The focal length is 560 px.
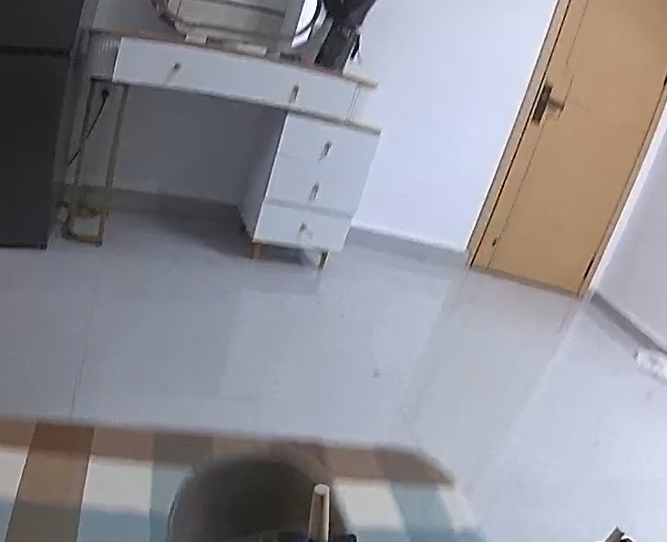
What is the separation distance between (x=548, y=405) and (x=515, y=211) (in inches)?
53.13

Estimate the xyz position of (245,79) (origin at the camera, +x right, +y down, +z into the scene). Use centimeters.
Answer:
(-26.3, -61.2, 168.7)

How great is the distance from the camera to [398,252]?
267.4cm

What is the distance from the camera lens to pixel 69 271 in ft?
5.198

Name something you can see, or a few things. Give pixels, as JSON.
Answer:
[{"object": "single chopstick", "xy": [314, 523]}]

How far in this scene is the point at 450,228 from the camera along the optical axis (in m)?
2.746

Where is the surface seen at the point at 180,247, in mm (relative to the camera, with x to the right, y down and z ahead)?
(-536, -98, 1960)

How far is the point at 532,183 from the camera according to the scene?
275.6 cm

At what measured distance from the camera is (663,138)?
2821 mm

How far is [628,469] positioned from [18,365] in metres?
1.709

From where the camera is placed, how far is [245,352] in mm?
1434

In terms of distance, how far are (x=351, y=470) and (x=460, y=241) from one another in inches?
92.11

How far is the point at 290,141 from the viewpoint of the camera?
6.039 feet

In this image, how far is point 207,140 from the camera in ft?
7.291

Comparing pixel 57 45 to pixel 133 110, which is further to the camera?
pixel 133 110

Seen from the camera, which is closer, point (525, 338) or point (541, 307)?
point (525, 338)

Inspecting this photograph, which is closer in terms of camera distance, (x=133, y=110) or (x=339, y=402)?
(x=339, y=402)

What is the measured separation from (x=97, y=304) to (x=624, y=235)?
2861 millimetres
